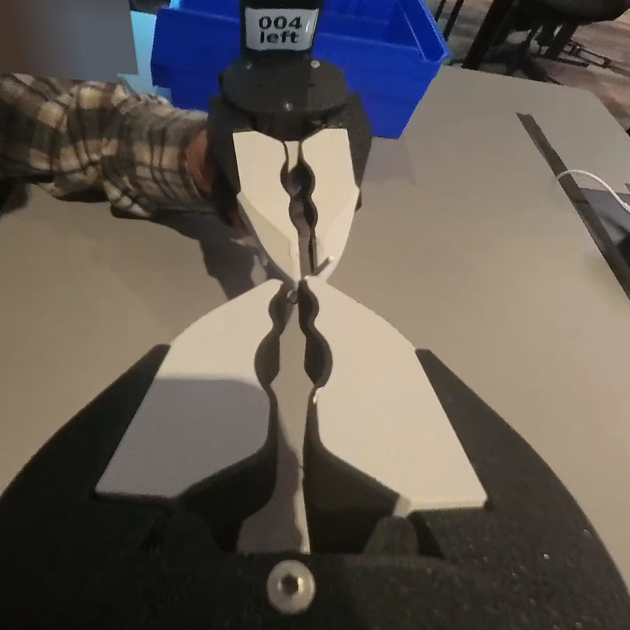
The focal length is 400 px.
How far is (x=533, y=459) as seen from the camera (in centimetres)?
7.3

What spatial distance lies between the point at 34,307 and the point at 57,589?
0.284 m

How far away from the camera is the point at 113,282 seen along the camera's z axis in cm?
29.9

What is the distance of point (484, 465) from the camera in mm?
71

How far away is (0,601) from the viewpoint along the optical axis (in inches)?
1.92

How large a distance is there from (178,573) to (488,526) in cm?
4.5

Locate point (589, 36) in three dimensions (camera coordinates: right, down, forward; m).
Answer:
(2.170, -2.223, 3.288)

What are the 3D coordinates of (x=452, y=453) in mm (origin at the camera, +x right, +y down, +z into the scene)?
(24, 25, 73)

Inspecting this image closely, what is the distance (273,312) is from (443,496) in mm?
63

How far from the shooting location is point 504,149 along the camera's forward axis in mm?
527

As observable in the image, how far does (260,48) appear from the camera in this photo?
235mm

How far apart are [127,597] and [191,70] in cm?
45.8

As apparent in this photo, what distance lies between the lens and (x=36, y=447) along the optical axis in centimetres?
22.8

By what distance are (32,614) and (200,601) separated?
2.1 centimetres

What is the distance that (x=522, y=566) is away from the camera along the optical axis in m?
0.057

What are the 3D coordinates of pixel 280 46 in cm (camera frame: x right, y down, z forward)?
(-2.1, -16.1, 23.6)

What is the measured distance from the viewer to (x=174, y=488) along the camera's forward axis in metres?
0.063
